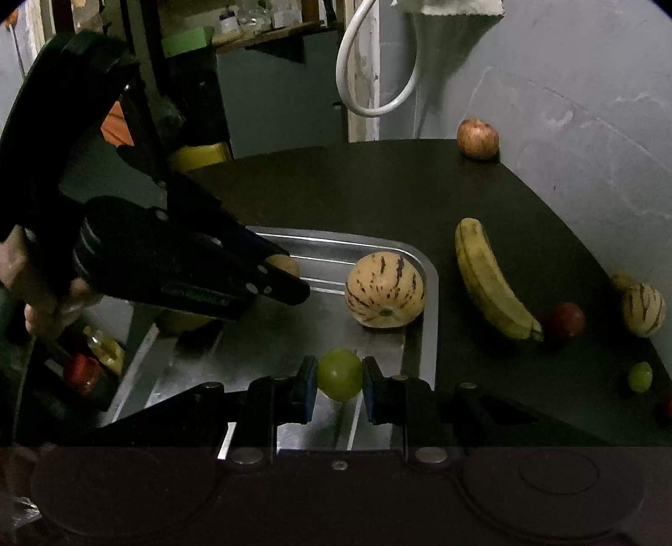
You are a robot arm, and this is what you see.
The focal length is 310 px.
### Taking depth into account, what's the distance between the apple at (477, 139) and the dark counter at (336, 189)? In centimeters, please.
21.6 cm

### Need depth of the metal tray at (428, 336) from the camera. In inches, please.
8.0 in

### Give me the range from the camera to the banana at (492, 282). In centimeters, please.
20.9 cm

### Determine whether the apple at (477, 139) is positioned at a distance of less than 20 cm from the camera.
No

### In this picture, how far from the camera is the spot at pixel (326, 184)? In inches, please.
14.1 in

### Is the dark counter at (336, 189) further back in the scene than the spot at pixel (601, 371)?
Yes

